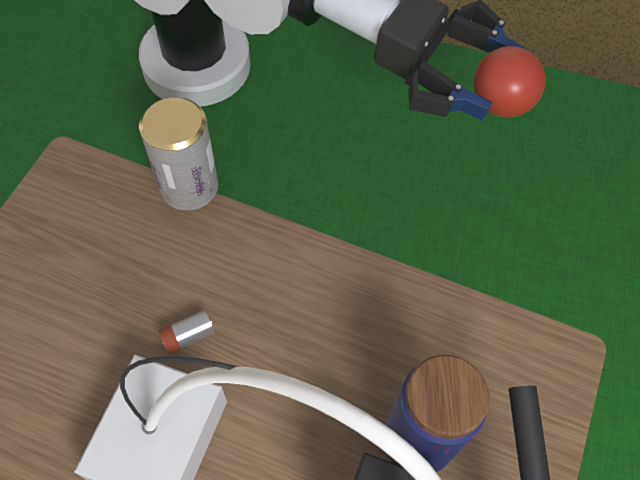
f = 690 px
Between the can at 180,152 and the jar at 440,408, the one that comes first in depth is the jar.
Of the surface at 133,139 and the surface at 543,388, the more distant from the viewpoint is the surface at 133,139.
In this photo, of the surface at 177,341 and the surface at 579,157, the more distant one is the surface at 579,157.
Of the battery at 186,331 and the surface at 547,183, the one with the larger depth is the surface at 547,183.
